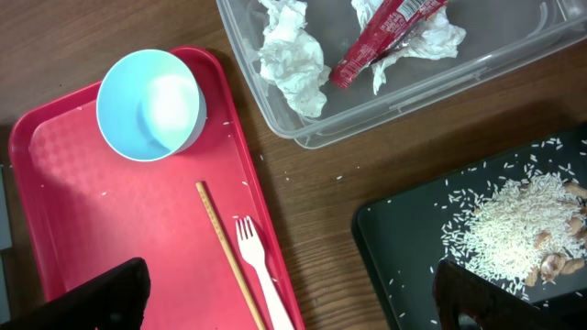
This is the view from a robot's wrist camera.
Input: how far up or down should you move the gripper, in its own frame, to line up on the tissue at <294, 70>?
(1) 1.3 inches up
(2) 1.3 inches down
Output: 1
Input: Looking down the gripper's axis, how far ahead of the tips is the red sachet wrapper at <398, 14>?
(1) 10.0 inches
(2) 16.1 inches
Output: 1
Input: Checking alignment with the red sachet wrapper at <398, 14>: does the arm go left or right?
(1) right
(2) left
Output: 1
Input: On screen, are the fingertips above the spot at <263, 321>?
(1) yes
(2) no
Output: 1
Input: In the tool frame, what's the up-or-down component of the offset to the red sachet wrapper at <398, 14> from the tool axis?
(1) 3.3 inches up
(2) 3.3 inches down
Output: 1
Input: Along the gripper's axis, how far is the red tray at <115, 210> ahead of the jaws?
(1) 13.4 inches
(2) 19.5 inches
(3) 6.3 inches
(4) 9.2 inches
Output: 4
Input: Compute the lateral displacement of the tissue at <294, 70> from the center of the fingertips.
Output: 0.1 inches to the right
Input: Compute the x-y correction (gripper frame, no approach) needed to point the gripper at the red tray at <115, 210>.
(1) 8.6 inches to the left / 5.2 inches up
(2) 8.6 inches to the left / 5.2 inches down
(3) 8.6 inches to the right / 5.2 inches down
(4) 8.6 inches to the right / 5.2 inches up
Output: 2
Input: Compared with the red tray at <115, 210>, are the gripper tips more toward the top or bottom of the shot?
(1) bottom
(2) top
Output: 1
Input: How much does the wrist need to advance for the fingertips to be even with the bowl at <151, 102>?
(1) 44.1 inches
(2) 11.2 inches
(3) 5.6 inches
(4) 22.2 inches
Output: 2
